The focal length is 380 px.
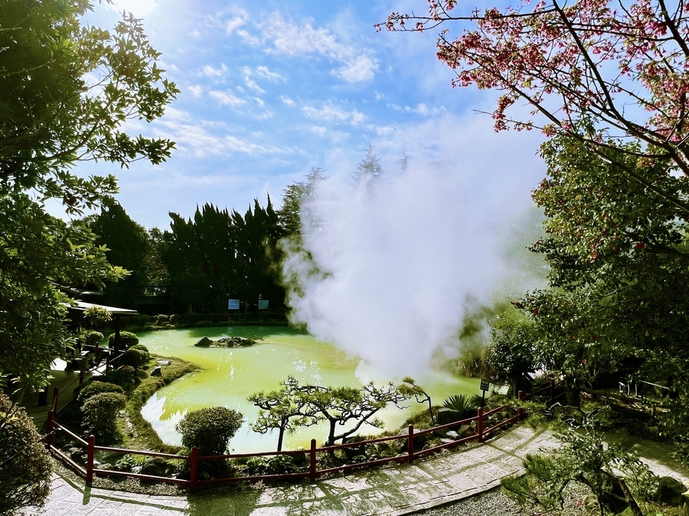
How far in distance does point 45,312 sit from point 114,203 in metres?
1.16

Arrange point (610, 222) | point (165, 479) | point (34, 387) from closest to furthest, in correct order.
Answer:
point (34, 387), point (610, 222), point (165, 479)

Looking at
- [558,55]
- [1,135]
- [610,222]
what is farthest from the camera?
[610,222]

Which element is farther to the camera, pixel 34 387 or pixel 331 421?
pixel 331 421

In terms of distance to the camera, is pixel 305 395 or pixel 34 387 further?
pixel 305 395

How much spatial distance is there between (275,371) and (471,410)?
7.53 m

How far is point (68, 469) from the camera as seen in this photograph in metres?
6.46

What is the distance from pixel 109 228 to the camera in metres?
26.9

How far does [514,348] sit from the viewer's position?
1060cm

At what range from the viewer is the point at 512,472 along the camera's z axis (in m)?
6.67

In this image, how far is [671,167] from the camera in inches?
191

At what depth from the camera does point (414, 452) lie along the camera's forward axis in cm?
754

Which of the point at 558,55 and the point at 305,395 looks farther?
the point at 305,395

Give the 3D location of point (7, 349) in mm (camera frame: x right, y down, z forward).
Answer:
(-2568, 701, 2793)

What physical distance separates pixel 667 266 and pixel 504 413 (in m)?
5.45

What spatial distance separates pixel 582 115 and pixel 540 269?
11758 mm

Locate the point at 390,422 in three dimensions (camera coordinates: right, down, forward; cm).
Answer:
(117, 424, 973)

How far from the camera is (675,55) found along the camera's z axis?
344cm

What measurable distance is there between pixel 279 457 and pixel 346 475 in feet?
4.24

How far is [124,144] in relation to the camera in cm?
348

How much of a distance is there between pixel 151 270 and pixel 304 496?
96.5 feet

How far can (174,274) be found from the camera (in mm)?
30098

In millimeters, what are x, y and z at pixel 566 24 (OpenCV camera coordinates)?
(1700, -1795, 2958)
